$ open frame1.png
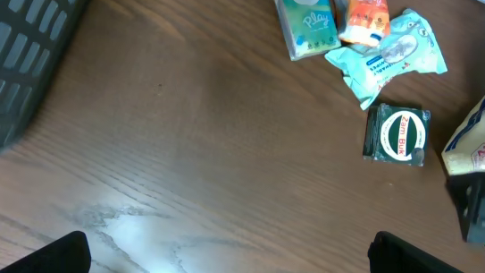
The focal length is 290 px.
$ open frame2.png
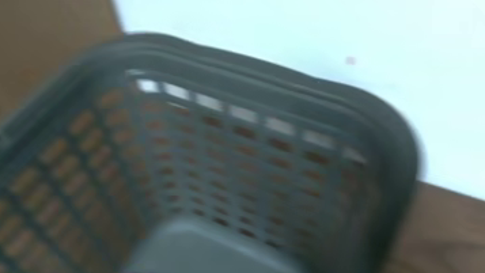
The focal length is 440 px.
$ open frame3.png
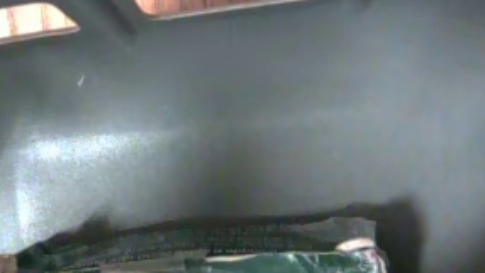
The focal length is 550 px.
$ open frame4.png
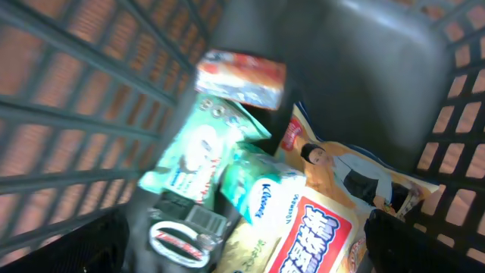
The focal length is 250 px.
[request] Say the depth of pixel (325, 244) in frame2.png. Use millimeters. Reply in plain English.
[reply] The depth of pixel (325, 244) in frame2.png is 441 millimeters.
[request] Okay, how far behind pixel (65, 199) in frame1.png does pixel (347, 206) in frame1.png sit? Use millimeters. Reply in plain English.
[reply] The distance from the camera to pixel (347, 206) in frame1.png exceeds that to pixel (65, 199) in frame1.png by 55 millimeters.
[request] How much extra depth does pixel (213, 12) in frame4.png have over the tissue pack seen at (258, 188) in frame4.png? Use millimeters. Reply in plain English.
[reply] Pixel (213, 12) in frame4.png is more remote from the camera than the tissue pack seen at (258, 188) in frame4.png by 51 millimeters.
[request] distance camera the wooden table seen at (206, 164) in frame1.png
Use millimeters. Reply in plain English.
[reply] As far as I can tell, the wooden table seen at (206, 164) in frame1.png is 318 millimeters from the camera.
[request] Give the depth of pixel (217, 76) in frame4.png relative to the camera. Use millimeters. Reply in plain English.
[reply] Looking through the camera, pixel (217, 76) in frame4.png is about 202 millimeters away.
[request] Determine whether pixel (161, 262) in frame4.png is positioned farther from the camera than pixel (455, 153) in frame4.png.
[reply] Yes.
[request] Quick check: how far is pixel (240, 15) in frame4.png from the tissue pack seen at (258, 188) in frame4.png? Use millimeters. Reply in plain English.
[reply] A string stretched from pixel (240, 15) in frame4.png to the tissue pack seen at (258, 188) in frame4.png would measure 185 millimeters.
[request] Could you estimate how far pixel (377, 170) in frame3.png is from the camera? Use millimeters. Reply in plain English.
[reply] Pixel (377, 170) in frame3.png appears at a camera distance of 98 millimeters.
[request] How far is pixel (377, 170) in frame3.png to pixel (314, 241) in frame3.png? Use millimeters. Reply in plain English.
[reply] The vector from pixel (377, 170) in frame3.png to pixel (314, 241) in frame3.png has a length of 22 millimeters.
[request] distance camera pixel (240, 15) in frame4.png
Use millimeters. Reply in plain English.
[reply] The range from the camera to pixel (240, 15) in frame4.png is 258 millimeters.
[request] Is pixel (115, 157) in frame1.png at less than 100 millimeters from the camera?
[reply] No.
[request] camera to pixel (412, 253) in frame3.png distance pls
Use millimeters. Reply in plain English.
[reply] The distance from the camera to pixel (412, 253) in frame3.png is 97 millimeters.
